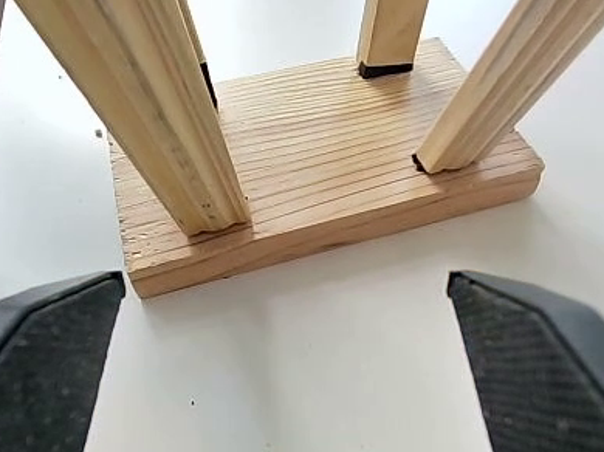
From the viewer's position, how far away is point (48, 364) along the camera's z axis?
0.071 metres

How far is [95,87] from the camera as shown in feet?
0.486

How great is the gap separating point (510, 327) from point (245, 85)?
25.4 centimetres

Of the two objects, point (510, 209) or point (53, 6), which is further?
point (510, 209)

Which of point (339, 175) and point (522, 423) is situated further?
point (339, 175)

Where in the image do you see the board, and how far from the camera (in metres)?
(327,163), 0.257 metres

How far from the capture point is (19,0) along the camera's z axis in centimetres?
12.0

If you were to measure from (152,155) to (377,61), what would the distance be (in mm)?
173

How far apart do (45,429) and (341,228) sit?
7.20 inches

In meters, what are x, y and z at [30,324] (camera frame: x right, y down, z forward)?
(-0.039, 0.014, 0.067)

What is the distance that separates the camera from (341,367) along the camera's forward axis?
0.212m

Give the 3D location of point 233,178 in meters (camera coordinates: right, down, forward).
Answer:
(-0.030, -0.020, 0.205)

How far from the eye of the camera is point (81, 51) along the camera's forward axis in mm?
135

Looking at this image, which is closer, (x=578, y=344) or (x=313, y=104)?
(x=578, y=344)

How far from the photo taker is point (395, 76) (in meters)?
0.302

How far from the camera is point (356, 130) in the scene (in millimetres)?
272

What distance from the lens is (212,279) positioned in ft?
0.777

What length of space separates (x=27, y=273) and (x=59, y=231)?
0.094 feet
